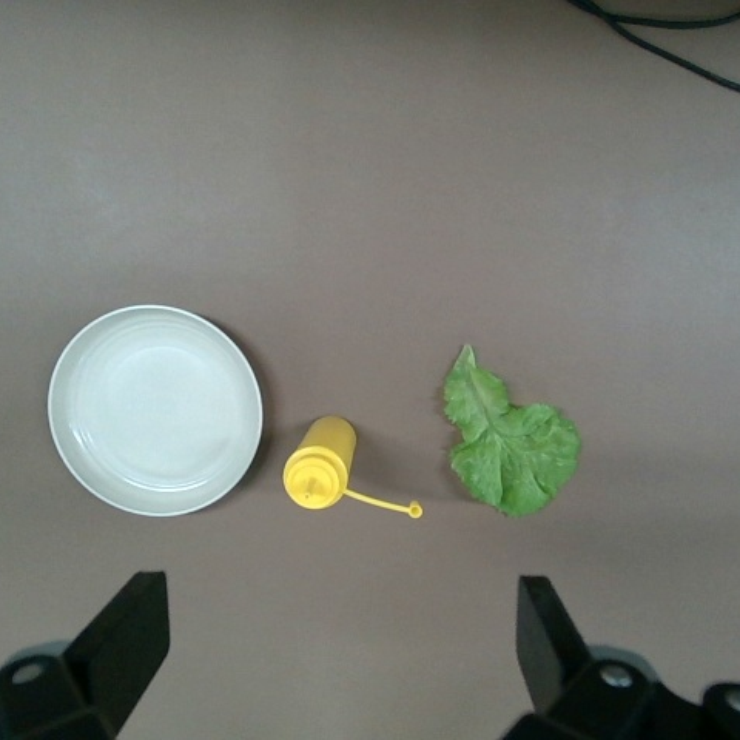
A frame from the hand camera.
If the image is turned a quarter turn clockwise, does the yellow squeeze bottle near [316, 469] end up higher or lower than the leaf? higher
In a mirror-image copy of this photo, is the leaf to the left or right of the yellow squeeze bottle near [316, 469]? left
